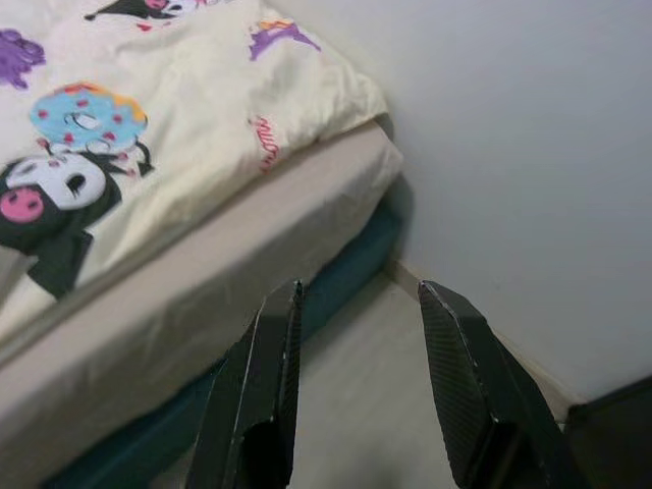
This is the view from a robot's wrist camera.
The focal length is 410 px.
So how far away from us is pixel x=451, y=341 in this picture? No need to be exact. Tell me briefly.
Roughly 86 mm from the viewpoint.

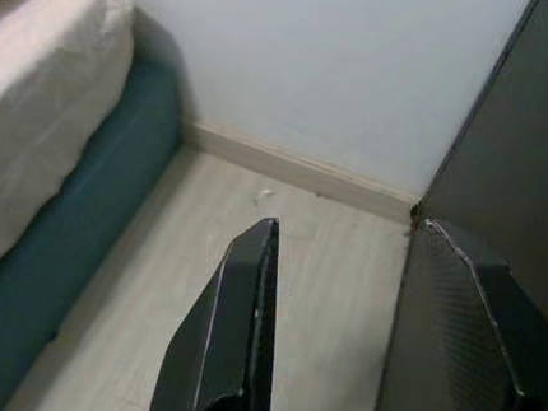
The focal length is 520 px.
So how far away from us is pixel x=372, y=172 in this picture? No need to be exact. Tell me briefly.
Roughly 909 mm from the viewpoint.

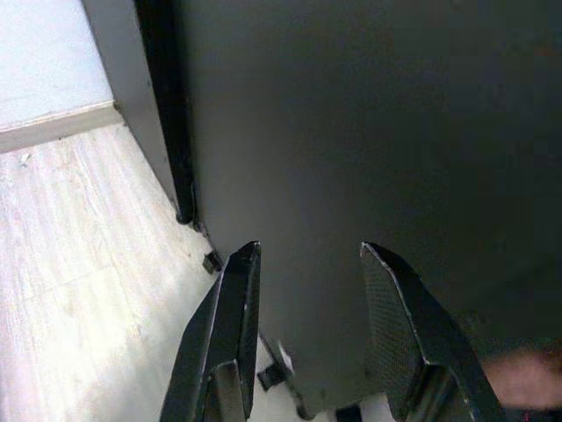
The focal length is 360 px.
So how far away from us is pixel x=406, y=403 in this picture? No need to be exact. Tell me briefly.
Roughly 77 mm from the viewpoint.

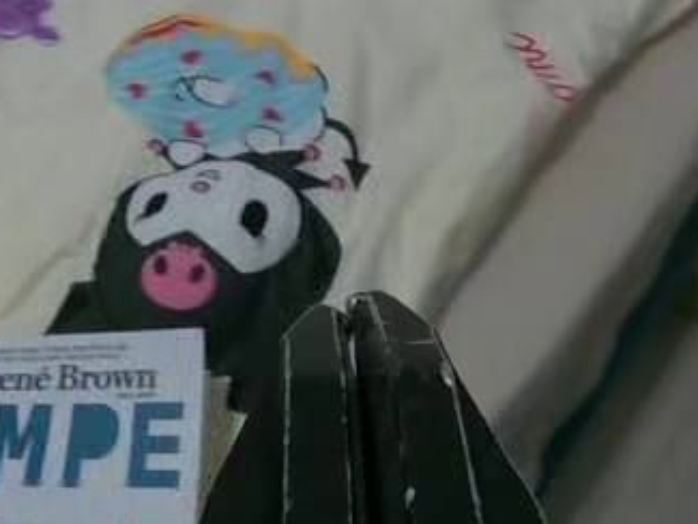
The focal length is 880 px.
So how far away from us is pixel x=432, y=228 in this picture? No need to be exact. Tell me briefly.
Roughly 519 mm from the viewpoint.

